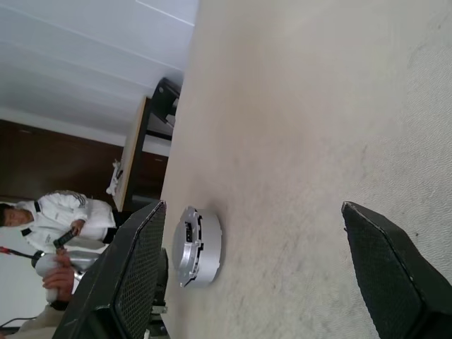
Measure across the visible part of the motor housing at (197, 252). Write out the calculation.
Actual span ≈ 9.2 cm
Opposite edges: (197, 209), (197, 287)
Apparent span = 287 − 209 = 78 px
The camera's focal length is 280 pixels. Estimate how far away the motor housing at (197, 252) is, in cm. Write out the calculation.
Depth = focal length × actual span / apparent span = 280 × 9.2 / 78 = 33.0 cm
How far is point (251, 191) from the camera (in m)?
0.286
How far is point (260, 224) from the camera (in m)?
0.259
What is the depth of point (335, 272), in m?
0.173
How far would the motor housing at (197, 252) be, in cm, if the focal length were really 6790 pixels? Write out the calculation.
Depth = focal length × actual span / apparent span = 6790 × 9.2 / 78 = 800.9 cm
